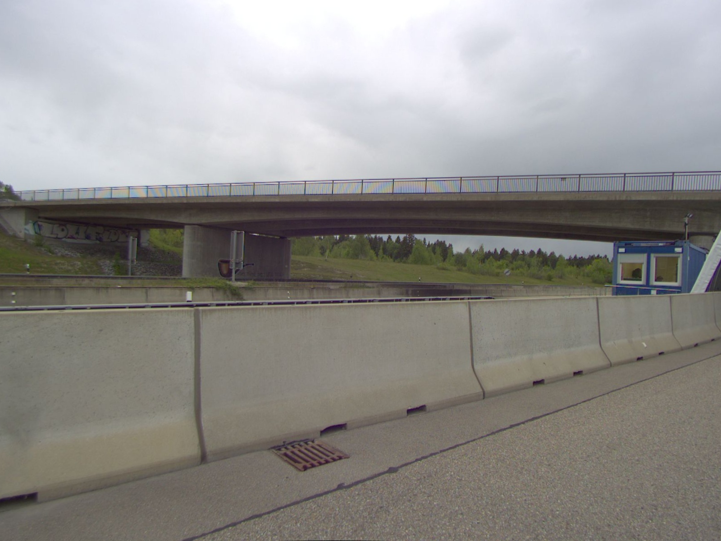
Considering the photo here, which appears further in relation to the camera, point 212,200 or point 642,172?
point 212,200

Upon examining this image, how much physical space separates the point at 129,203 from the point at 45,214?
16.6 m

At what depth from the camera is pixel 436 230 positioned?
44933mm

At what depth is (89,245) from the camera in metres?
54.0

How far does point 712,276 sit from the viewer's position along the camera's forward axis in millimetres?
15589

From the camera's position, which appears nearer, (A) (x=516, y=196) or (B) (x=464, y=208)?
(A) (x=516, y=196)

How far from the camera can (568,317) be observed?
730 cm

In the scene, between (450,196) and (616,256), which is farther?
(450,196)

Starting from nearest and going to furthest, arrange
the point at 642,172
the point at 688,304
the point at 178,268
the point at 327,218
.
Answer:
the point at 688,304
the point at 642,172
the point at 327,218
the point at 178,268

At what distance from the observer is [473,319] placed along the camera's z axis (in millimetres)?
5746

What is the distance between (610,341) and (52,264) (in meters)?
46.3

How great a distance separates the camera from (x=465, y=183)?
32.1 metres

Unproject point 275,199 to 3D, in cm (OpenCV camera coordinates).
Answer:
(-722, -581, 3731)

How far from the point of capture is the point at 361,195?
34.6 m

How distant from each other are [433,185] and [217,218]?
2106 cm

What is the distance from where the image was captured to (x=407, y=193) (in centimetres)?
3606

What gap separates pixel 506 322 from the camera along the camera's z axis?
624 centimetres

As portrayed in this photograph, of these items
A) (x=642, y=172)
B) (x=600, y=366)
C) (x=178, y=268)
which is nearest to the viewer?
(x=600, y=366)

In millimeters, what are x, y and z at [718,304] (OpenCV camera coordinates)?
(10012, 911, 12998)

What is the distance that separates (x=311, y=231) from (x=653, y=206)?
3149 centimetres

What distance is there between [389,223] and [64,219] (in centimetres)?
4142

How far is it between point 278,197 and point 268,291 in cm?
1324

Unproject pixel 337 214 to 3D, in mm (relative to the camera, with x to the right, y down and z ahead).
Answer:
(-1957, -4529, 37483)
